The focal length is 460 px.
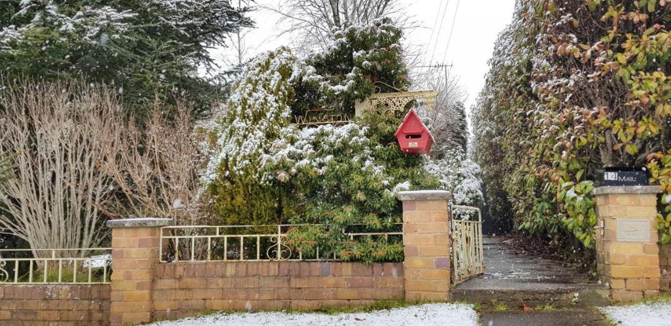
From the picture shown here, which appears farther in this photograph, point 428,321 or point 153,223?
point 153,223

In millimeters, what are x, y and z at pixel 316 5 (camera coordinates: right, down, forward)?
(-499, -4284, 12446)

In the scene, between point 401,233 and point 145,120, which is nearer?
point 401,233

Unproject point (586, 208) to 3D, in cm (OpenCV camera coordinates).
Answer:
(297, 53, 526)

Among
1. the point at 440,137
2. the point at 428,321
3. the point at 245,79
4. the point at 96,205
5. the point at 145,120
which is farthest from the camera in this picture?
the point at 440,137

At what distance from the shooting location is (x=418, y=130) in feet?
18.6

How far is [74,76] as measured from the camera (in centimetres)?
909

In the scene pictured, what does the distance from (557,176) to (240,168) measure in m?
3.99

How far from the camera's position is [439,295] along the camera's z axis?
16.4 feet

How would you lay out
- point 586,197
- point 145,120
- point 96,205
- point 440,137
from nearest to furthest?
1. point 586,197
2. point 96,205
3. point 145,120
4. point 440,137

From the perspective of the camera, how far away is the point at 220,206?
240 inches

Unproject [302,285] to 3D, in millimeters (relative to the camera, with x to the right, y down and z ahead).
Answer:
(-378, 1417, 5296)

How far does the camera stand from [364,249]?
5.21m

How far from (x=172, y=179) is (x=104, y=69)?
375 cm

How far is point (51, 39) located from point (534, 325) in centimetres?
915

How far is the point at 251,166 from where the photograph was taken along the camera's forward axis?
228 inches

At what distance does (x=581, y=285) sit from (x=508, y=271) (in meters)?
1.49

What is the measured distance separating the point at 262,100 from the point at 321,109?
1.09 m

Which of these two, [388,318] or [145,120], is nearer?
[388,318]

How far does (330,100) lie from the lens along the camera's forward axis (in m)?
6.73

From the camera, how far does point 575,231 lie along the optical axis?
18.4 feet

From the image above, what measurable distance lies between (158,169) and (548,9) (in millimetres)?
6239

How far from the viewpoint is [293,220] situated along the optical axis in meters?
5.86
